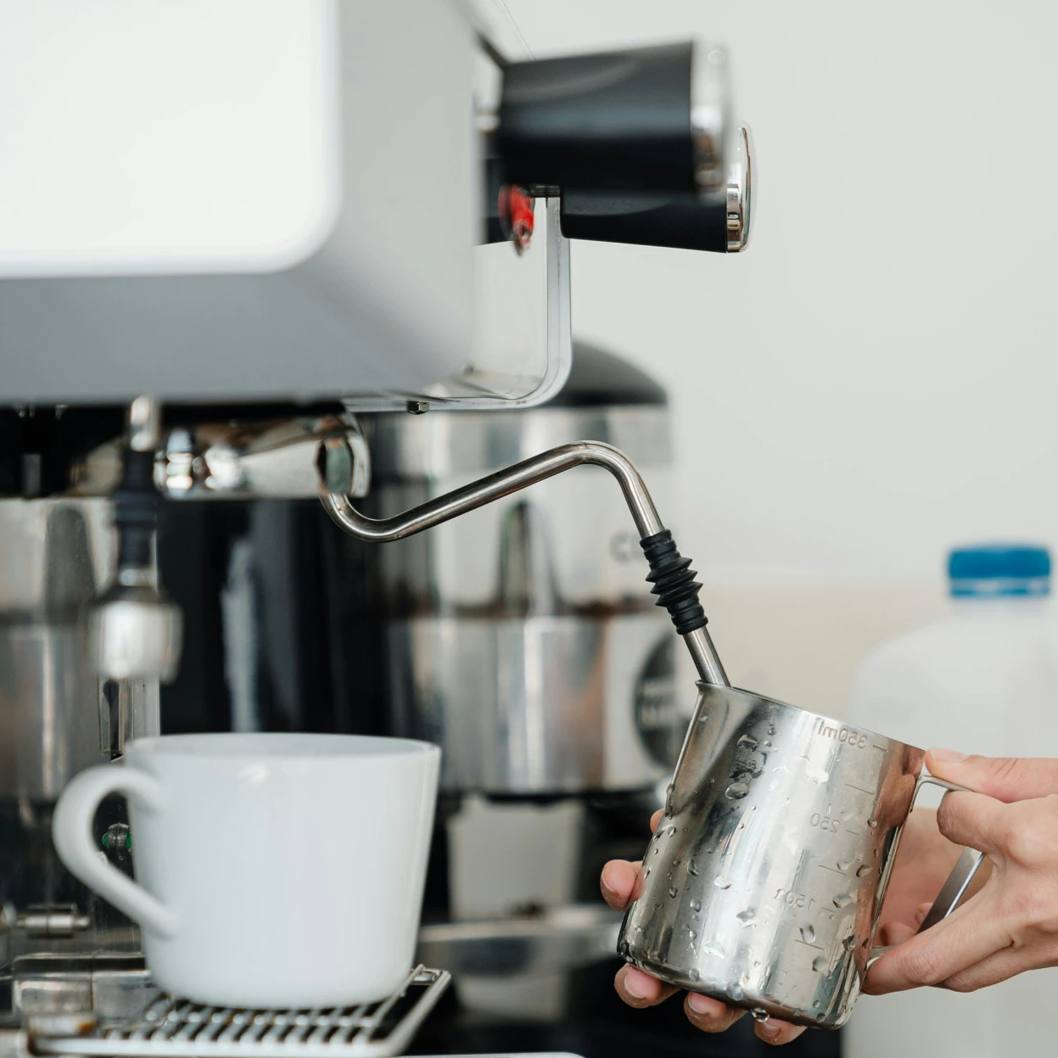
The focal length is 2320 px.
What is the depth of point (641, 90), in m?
0.681
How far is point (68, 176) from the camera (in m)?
0.600
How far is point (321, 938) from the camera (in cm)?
70.2
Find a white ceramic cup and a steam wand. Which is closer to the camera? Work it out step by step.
White ceramic cup: at (265, 862), depth: about 69.7 cm
Steam wand: at (514, 481), depth: about 78.3 cm
Compare the depths: 69.7 < 78.3
Closer to the camera: white ceramic cup
